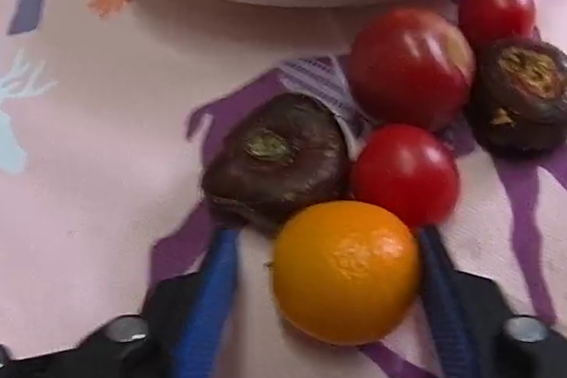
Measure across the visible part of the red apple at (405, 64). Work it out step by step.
Real span ≈ 3.8 cm
Endpoints: (349, 54), (472, 78)
Span in pixels = √((472 - 349)² + (78 - 54)²) = 125 px
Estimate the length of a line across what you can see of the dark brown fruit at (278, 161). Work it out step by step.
Real span ≈ 4.3 cm
Endpoints: (206, 196), (342, 131)
Span in pixels = √((342 - 206)² + (196 - 131)²) = 151 px
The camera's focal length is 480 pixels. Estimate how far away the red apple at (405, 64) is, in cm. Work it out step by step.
Distance from the camera = focal length · real span / span in pixels = 480 · 3.8 / 125 = 14.6 cm
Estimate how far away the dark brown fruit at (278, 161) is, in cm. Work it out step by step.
Distance from the camera = focal length · real span / span in pixels = 480 · 4.3 / 151 = 13.7 cm
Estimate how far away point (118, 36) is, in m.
0.209
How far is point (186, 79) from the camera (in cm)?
18.6
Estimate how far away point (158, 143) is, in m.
0.168
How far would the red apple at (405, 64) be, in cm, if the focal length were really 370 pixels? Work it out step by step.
Distance from the camera = focal length · real span / span in pixels = 370 · 3.8 / 125 = 11.2 cm
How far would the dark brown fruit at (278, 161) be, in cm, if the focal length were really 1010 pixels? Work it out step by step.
Distance from the camera = focal length · real span / span in pixels = 1010 · 4.3 / 151 = 28.8 cm
